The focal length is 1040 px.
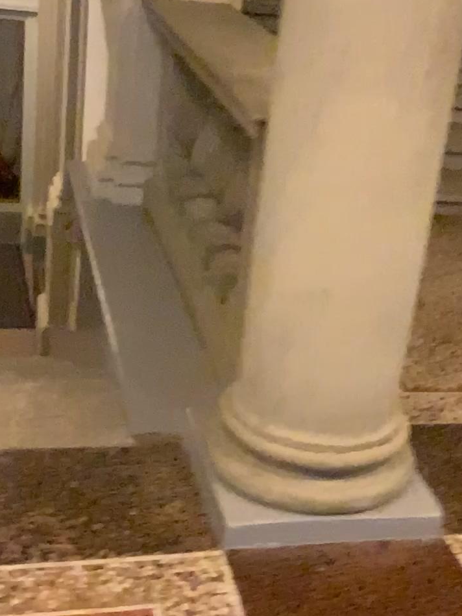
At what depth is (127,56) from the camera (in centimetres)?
463

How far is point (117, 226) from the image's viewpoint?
4230 millimetres

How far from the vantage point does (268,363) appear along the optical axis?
7.69ft

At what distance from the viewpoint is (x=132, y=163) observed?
15.1ft

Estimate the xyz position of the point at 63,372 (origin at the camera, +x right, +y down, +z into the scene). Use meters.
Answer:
(-0.49, 0.19, 3.08)

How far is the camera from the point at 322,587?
222cm

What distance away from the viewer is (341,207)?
214cm

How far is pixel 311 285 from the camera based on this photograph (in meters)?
2.23

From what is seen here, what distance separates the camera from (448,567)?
2.32m

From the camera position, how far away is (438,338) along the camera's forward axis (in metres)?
3.48

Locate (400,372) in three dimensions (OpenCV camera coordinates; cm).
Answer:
(51, 19, 310)

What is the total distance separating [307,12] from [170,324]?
149 centimetres

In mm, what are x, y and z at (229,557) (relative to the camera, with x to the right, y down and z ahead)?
(-3, 546, 2293)

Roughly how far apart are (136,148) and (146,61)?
0.38 m
